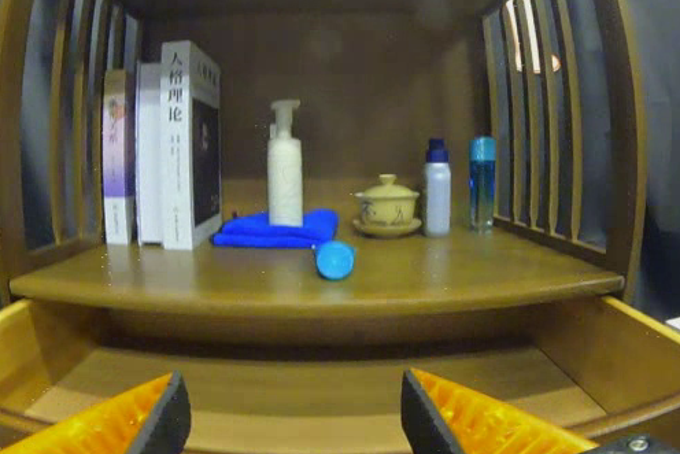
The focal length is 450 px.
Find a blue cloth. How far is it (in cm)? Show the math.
Position in the image: (250, 232)
Edge pixels: (215, 235), (336, 227)
Size in pixels = √((336 − 215)² + (235 − 227)²) = 121 px
Physical size ≈ 14.3 cm
Distance = focal length × physical size ÷ size in pixels = 450 × 14.3 ÷ 121 = 53.2 cm
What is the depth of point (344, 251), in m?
0.369
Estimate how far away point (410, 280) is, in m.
0.361
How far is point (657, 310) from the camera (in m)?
0.868
